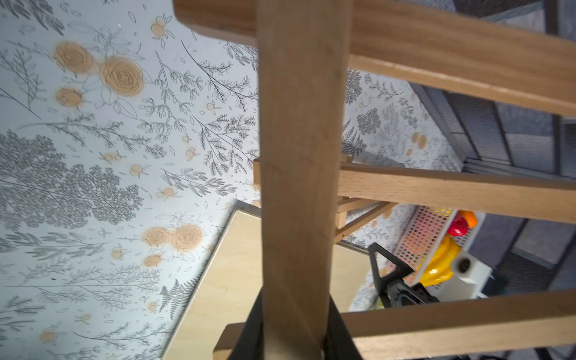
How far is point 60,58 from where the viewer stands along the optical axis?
0.21 meters

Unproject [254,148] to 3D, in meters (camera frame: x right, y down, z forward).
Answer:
(-0.061, -0.047, 0.337)

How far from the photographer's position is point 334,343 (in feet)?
0.20

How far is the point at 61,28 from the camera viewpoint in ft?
0.67

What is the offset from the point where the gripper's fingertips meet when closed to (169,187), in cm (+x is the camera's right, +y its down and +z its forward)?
(-17.7, -3.8, 19.8)

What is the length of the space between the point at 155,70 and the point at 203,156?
114 mm

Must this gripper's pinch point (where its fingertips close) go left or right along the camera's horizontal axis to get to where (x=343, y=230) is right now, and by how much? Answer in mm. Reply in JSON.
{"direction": "right", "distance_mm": 115}

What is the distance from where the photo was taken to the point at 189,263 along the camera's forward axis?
340 millimetres

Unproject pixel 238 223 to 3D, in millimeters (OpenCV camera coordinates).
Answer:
(-92, 73, 356)

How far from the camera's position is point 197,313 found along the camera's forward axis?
1.206 ft

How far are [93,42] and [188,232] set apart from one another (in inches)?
9.76

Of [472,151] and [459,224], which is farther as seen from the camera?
[472,151]

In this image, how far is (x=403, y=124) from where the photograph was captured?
0.50 metres

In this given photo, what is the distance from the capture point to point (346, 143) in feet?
1.41

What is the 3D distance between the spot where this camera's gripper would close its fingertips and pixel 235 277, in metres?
0.33

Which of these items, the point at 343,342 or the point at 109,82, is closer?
the point at 343,342

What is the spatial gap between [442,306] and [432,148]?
60.1 centimetres

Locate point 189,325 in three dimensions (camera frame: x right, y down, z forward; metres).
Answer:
(-0.185, 0.250, 0.366)

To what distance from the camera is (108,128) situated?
0.798 ft

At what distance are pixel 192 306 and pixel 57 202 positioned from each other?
243 millimetres

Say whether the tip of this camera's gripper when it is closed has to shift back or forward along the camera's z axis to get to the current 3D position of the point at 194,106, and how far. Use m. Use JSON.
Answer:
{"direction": "forward", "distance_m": 0.184}

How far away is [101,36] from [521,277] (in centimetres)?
102.1

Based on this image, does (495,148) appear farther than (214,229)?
Yes

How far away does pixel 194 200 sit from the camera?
315 mm

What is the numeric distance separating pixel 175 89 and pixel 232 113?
7.7 cm

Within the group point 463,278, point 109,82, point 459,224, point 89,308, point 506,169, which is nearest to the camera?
point 109,82

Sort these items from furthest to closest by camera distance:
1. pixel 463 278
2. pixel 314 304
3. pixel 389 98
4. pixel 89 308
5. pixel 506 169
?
pixel 506 169
pixel 389 98
pixel 89 308
pixel 463 278
pixel 314 304
